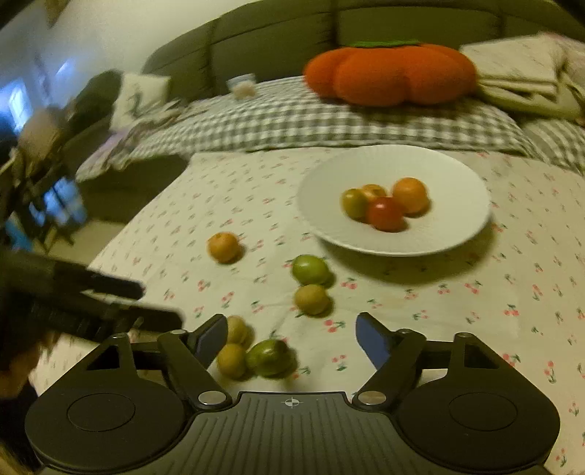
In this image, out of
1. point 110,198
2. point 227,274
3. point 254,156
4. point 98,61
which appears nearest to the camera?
point 227,274

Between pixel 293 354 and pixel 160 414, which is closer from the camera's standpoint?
pixel 160 414

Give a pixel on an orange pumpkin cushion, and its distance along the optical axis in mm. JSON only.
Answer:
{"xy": [391, 74], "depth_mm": 352}

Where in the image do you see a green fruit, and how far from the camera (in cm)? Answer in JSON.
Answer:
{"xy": [309, 270], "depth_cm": 24.2}

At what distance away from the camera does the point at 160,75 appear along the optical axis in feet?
3.494

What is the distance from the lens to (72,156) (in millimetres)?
1013

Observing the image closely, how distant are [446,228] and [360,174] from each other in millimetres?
141

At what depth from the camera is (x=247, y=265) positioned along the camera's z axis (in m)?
0.295

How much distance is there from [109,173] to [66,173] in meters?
0.554

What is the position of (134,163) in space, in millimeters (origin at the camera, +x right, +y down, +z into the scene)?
(-513, -288, 733)

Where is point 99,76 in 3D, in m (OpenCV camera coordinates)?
(-1.246, -1.127, 1.128)

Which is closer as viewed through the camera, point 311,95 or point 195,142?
point 311,95

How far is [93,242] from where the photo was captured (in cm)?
117.1

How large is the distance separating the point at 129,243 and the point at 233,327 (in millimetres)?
301

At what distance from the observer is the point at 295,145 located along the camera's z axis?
1.553 feet

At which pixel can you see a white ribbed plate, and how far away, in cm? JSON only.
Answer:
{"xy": [453, 171], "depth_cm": 27.8}

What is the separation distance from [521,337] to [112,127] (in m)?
1.702

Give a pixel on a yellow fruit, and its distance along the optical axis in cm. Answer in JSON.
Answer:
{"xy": [312, 299], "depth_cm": 22.0}

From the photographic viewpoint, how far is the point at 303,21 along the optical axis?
74.2 centimetres

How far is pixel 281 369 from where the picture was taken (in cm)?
18.8

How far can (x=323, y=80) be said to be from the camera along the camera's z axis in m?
0.428
